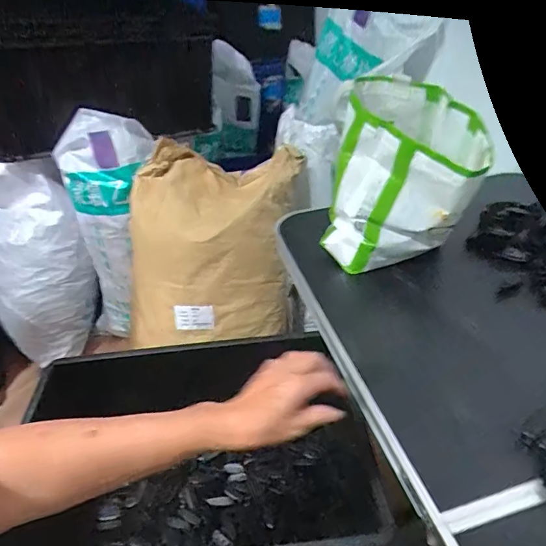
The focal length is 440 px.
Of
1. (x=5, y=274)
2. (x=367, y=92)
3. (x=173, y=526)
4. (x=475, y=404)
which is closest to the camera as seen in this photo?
(x=475, y=404)

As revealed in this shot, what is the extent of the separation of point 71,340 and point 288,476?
776 millimetres

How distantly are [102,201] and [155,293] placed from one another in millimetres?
295

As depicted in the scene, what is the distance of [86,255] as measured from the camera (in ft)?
3.995

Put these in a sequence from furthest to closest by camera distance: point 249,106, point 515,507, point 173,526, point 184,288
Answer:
point 249,106
point 184,288
point 173,526
point 515,507

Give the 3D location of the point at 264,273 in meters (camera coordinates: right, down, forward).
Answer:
(-0.021, 0.002, 1.035)

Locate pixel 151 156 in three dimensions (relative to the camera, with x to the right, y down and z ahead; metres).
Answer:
(-0.297, -0.285, 1.064)

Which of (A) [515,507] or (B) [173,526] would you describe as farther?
(B) [173,526]

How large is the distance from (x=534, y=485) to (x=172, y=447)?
0.341 m

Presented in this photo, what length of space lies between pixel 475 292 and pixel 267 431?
0.395 meters

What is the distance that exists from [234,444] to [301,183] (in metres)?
0.781

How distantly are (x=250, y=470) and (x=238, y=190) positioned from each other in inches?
25.97

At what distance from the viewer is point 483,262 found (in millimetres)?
671

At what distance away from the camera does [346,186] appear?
653mm

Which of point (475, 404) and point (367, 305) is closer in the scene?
point (475, 404)

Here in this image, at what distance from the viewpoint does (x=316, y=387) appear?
451 millimetres

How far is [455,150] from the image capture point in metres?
0.624

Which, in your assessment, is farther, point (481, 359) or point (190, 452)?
point (481, 359)

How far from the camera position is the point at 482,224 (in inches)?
28.69

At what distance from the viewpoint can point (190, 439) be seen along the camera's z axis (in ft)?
1.315

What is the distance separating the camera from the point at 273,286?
3.435ft

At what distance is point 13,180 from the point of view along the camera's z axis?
1.093m

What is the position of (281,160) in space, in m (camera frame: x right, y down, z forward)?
(0.022, -0.277, 1.070)
